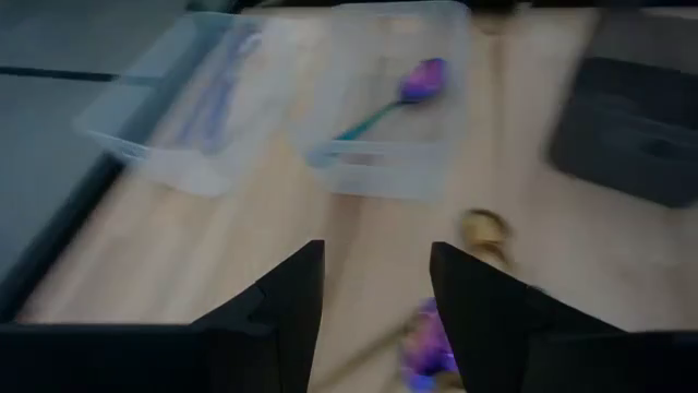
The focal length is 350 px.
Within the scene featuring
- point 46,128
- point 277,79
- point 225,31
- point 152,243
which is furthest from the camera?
point 46,128

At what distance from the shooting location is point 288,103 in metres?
0.421

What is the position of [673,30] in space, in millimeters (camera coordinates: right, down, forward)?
(321, -170, 350)

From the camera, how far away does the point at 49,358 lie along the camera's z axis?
34 millimetres

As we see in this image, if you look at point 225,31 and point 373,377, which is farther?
point 225,31

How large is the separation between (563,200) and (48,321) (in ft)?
1.497

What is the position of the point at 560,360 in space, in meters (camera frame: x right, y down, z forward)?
(0.031, 0.024, 0.052)

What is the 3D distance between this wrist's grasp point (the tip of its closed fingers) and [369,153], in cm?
20.2

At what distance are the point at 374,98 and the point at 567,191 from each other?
22.0 centimetres

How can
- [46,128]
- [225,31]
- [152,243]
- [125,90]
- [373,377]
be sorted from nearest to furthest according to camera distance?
[373,377] < [152,243] < [125,90] < [225,31] < [46,128]

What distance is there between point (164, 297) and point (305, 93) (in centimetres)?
26.9

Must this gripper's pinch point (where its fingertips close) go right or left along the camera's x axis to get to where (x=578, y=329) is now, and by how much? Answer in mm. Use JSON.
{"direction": "right", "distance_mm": 27}

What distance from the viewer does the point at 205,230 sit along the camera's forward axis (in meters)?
0.334

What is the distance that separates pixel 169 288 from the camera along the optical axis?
0.304 m

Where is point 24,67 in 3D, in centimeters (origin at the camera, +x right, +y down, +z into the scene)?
(-190.3, -77.4, 203.7)

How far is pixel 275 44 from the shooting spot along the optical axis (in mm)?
495

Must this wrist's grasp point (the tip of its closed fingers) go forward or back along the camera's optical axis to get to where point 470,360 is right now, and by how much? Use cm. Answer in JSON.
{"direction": "back", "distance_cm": 2.9}

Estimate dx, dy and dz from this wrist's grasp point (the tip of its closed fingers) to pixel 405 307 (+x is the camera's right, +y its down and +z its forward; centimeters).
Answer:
(3.1, 6.3, 16.2)

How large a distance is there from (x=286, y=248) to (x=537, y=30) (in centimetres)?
40.9

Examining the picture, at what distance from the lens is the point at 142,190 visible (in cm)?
37.2

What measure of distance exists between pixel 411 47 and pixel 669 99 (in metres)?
0.278

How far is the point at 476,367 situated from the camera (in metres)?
0.078

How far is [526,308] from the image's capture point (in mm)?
65

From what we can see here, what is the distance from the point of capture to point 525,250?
0.285 m

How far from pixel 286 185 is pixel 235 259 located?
87 millimetres

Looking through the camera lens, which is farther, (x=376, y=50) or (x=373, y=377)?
(x=376, y=50)

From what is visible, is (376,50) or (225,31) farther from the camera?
(225,31)
